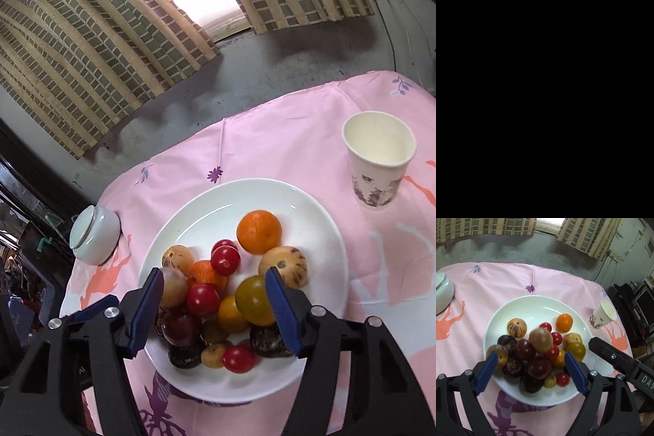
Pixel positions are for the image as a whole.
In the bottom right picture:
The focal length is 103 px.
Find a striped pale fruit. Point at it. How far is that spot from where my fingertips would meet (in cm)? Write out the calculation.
Where the fingertips would meet: pixel (530, 351), depth ≈ 13.1 cm
Striped pale fruit: pixel (516, 327), depth ≈ 19.9 cm
Forward = object depth − fingertip depth = 19.9 − 13.1 = 6.8 cm
Right of the fingertips ≈ -2.7 cm
Down from the fingertips ≈ -2.9 cm
Total distance = √(forward² + right² + down²) = √(6.8² + (-2.7)² + (-2.9)²) = 7.9 cm
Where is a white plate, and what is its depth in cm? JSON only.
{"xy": [530, 305], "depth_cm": 26.4}
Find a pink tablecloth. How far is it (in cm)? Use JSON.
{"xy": [497, 288], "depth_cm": 28.4}
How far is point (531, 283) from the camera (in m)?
0.33
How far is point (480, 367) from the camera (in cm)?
8.0
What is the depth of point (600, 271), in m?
0.80
